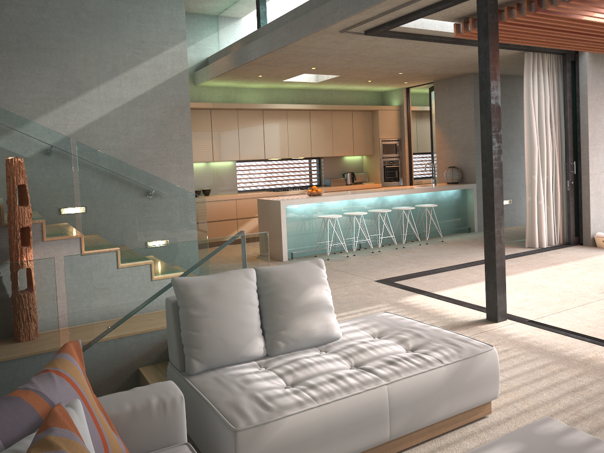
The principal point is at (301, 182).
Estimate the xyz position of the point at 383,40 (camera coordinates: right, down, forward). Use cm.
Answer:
(104, -181, 662)

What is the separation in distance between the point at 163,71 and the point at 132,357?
4391mm

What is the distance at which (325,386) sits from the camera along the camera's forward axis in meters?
2.45

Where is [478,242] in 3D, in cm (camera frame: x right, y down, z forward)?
(289, 98, 855)

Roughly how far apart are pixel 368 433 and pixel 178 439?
898 mm

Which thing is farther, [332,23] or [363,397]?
[332,23]

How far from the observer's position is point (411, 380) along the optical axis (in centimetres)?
257

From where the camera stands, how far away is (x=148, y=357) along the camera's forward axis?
3.29 metres

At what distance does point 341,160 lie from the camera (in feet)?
37.4

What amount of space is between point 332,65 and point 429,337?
5.84m

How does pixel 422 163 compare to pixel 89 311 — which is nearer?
pixel 89 311

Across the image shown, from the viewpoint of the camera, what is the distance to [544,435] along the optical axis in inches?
88.0

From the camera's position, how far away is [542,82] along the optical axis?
783 cm

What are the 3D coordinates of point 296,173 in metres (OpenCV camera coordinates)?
(-0.11, -0.19, 11.01)

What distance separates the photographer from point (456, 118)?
32.9ft

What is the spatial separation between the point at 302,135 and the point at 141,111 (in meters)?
4.34

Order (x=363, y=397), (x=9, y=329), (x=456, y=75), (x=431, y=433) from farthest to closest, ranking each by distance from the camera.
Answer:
(x=456, y=75) > (x=9, y=329) > (x=431, y=433) > (x=363, y=397)

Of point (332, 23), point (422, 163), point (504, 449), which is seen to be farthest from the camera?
point (422, 163)

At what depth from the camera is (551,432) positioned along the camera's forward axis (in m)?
2.26

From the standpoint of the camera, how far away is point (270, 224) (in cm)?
798

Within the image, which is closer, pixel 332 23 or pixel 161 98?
pixel 332 23

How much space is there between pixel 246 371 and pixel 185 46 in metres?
5.19

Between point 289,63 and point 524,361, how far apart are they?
218 inches
